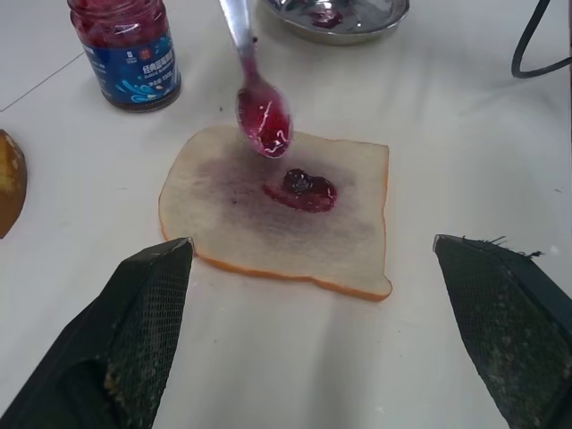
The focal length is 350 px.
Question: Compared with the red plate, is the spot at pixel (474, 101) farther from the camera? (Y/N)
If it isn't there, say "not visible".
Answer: not visible

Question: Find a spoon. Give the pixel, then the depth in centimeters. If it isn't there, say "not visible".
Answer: (261, 115), 18 cm

